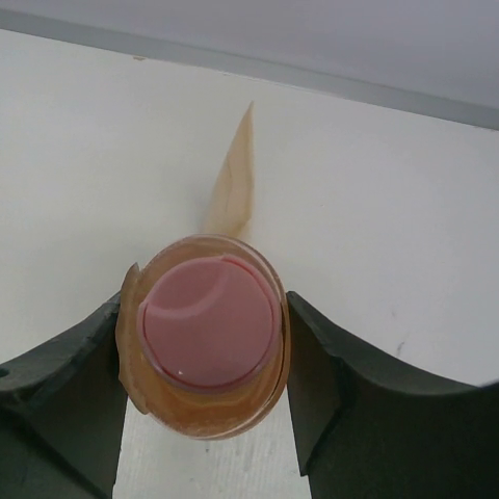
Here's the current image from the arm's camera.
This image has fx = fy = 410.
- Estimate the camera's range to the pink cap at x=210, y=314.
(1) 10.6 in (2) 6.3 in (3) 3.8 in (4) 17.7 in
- (3) 3.8 in
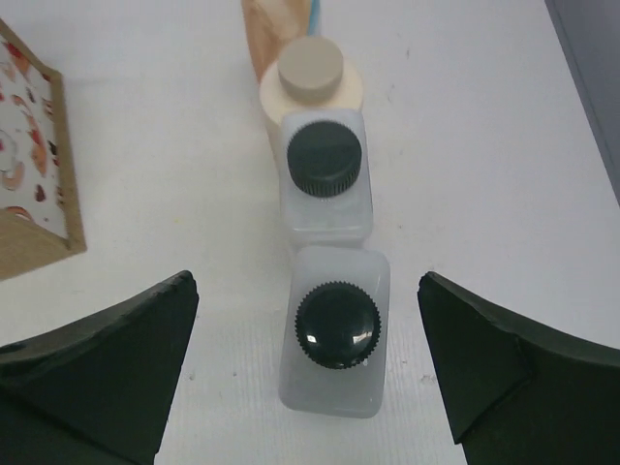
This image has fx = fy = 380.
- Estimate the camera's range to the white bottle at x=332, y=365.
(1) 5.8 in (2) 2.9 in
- (1) 5.8 in
